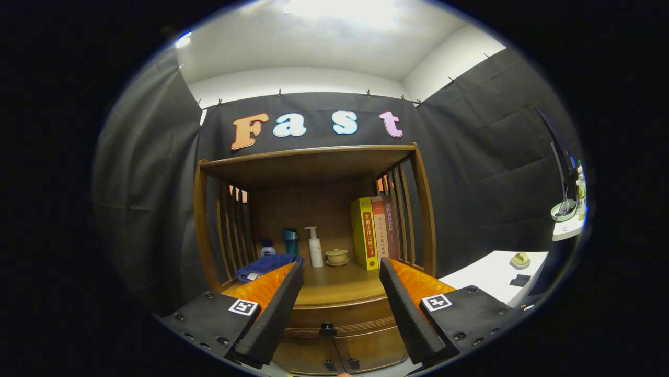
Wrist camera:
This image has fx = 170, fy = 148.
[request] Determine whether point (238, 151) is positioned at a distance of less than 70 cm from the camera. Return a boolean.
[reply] false
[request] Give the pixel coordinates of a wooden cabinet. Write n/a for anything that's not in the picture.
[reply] (313, 157)
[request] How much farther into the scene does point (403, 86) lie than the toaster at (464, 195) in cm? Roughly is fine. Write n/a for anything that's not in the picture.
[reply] n/a
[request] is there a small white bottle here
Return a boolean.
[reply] true
